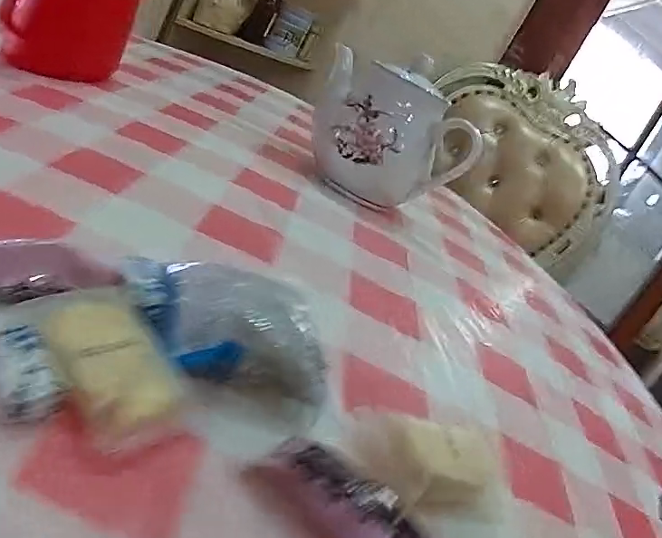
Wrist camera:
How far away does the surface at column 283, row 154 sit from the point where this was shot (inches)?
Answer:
approximately 23.8 inches
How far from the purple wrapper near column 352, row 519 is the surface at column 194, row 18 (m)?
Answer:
approximately 1.285 metres
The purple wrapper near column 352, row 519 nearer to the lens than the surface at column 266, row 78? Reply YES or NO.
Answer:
YES
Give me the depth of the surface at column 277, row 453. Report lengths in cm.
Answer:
approximately 20.2 centimetres
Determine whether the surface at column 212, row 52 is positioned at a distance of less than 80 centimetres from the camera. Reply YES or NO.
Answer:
NO
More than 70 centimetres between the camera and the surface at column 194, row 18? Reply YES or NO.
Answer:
YES
